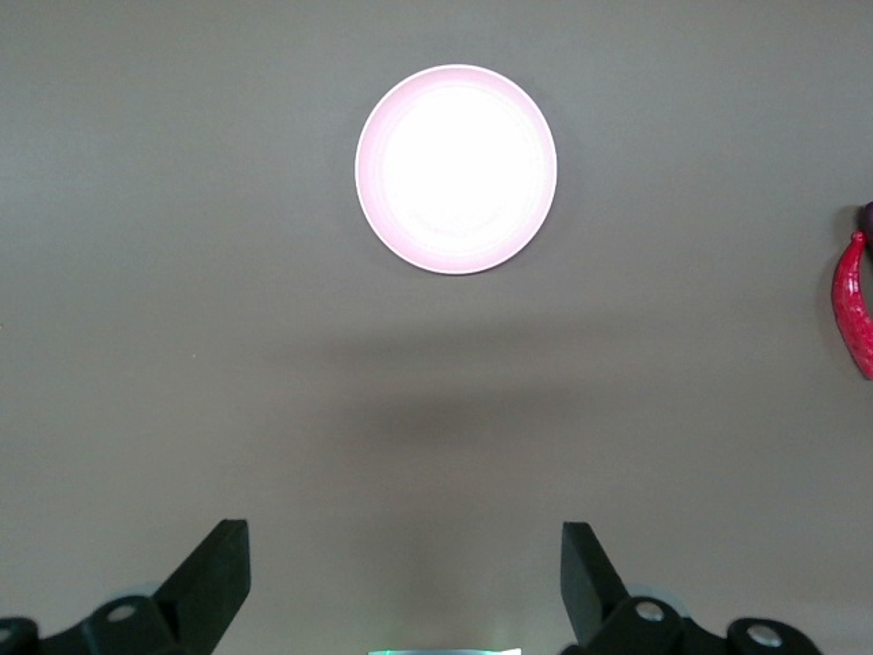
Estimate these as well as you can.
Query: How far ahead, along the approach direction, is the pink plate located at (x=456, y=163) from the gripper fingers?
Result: Roughly 38.5 cm
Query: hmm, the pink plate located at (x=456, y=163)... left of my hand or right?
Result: Right
